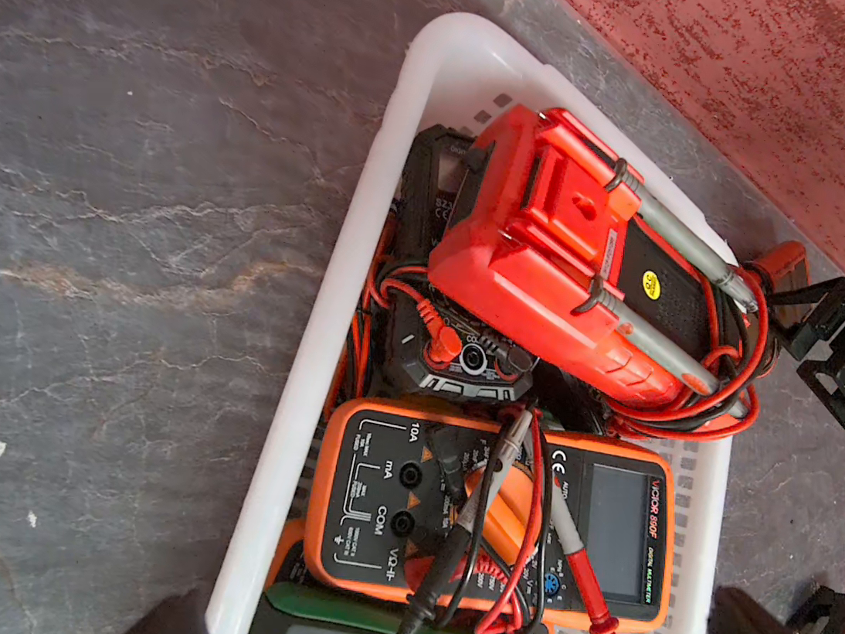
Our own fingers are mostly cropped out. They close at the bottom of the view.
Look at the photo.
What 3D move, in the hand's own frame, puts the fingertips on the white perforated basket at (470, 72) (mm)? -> 8 mm right; 76 mm up; 188 mm forward.
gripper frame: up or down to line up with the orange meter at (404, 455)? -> Down.
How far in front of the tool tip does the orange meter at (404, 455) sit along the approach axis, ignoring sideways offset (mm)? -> ~114 mm.
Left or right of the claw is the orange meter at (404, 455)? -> Left.
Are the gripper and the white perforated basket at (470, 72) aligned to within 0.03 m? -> No.
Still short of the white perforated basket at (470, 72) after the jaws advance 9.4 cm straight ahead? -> Yes.
